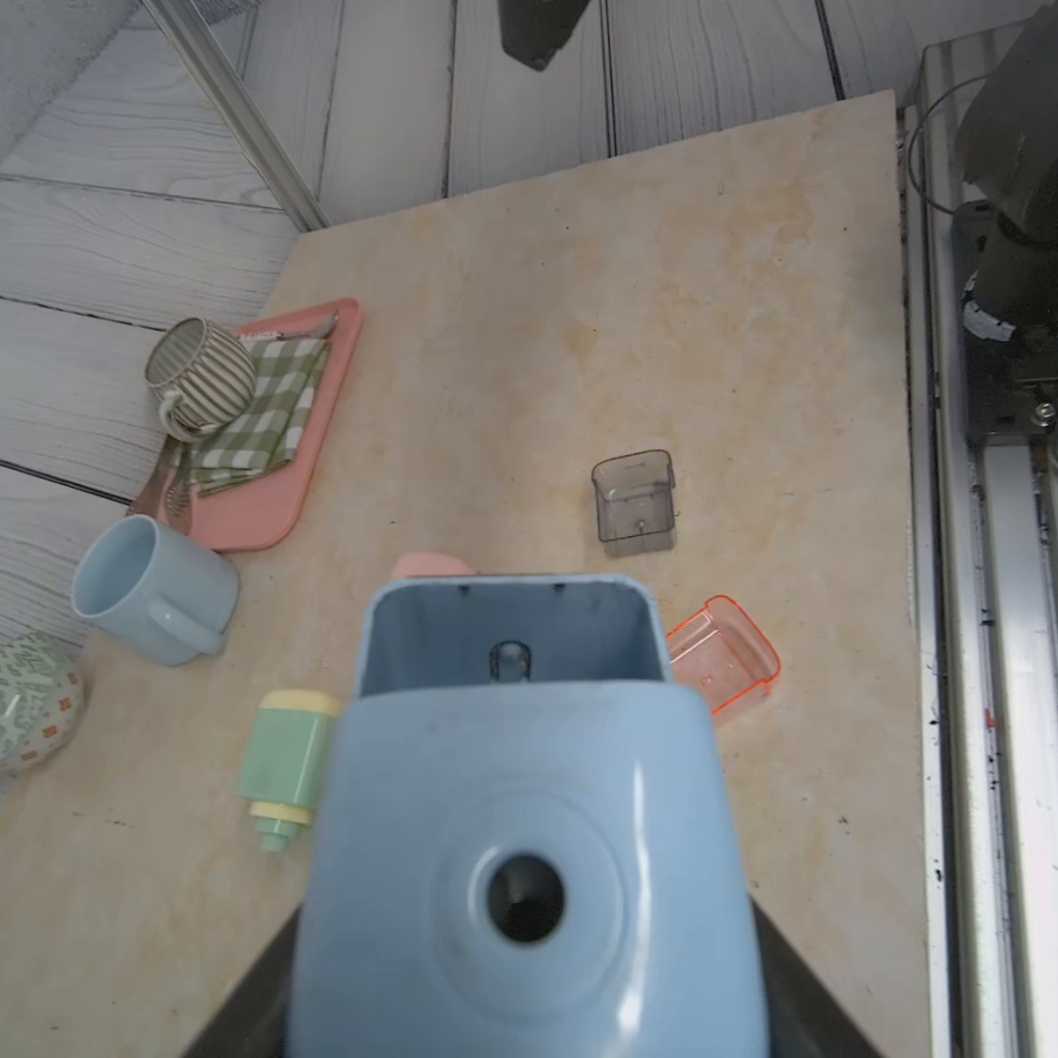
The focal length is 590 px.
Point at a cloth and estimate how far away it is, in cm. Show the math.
Location: (257, 443)
Endpoints: (225, 488), (298, 338)
Span in pixels = sqrt((298 - 225)**2 + (488 - 338)**2) = 167 px
True span ~ 17.3 cm
Distance = focal length * true span / span in pixels = 590 * 17.3 / 167 = 61.1 cm
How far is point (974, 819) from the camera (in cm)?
27.9
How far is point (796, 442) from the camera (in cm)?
39.9
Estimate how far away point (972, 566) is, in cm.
32.8
